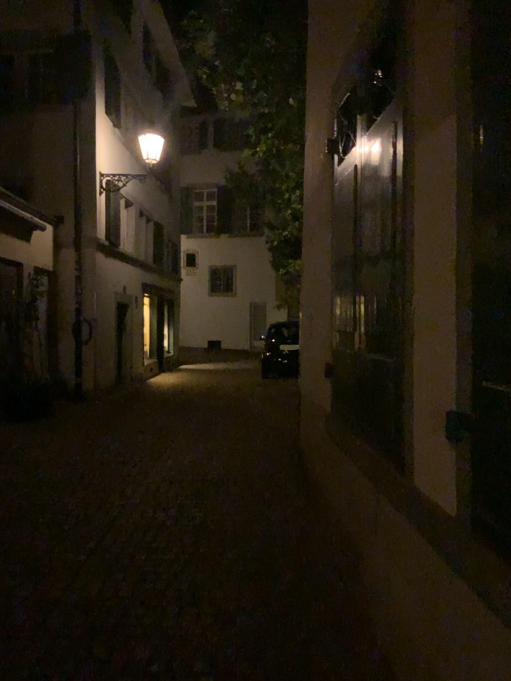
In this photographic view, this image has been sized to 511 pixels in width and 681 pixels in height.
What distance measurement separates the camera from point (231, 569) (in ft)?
11.5

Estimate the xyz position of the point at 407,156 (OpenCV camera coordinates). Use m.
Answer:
(0.62, -0.72, 2.32)

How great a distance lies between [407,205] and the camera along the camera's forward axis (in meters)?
2.31

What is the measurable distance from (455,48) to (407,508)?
168 cm

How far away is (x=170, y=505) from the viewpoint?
4.70 meters

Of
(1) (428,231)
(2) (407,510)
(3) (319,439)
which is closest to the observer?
(1) (428,231)

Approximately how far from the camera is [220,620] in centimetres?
291

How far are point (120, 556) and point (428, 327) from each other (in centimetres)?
265

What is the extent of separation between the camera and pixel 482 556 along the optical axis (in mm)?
1609

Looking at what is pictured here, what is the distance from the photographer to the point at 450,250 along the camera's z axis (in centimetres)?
195

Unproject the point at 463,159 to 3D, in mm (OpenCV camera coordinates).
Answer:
(642, -534, 1755)

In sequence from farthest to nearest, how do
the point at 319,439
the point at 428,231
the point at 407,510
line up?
the point at 319,439, the point at 407,510, the point at 428,231

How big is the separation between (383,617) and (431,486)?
847 millimetres

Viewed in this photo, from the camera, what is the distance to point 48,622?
9.52 feet

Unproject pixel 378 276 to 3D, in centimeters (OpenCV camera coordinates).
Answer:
(59, -27, 272)

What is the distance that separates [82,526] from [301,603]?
1894mm

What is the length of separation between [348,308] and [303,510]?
1.95m

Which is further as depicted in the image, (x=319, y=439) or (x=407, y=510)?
(x=319, y=439)

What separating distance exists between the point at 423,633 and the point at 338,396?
163 cm

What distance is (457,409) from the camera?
1807 millimetres

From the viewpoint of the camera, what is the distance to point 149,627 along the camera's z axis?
2848mm
